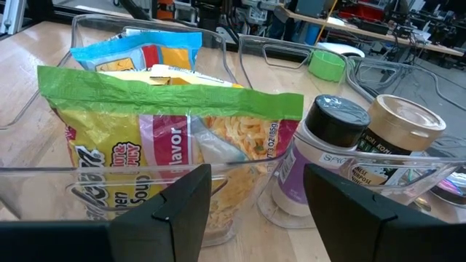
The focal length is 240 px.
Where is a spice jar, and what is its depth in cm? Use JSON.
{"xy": [337, 121], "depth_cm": 16.9}
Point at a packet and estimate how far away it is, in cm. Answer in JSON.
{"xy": [144, 49], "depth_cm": 23.7}
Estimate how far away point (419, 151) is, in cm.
20.1
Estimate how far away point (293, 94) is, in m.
0.125
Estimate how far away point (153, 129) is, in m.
0.102
